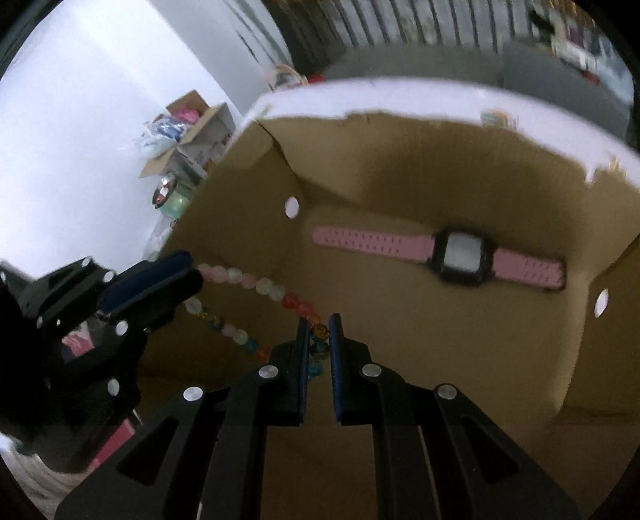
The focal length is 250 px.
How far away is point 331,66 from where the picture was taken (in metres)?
1.445

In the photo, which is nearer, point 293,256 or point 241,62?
point 293,256

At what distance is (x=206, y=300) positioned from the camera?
0.177 m

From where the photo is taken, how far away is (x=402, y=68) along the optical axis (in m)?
1.130

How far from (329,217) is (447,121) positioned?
148 millimetres

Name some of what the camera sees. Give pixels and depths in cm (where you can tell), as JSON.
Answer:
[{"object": "pink watch", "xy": [456, 256], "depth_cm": 15.5}, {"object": "bead bracelet", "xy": [256, 284]}]

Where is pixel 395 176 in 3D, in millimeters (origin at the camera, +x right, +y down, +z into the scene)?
(55, -63, 159)

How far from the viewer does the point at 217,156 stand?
1133 mm

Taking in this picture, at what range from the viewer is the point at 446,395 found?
0.062 meters

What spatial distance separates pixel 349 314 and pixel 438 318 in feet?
0.228

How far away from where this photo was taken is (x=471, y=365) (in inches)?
5.39

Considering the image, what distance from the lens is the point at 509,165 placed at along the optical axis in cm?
9.7

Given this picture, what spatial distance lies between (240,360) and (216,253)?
0.342 feet

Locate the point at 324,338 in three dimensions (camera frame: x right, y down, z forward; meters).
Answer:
(0.004, 0.037, 0.122)

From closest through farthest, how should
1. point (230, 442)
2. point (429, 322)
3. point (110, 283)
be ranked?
1. point (230, 442)
2. point (110, 283)
3. point (429, 322)

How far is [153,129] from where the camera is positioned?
0.903 metres

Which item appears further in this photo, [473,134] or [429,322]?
[429,322]

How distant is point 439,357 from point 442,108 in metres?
0.290
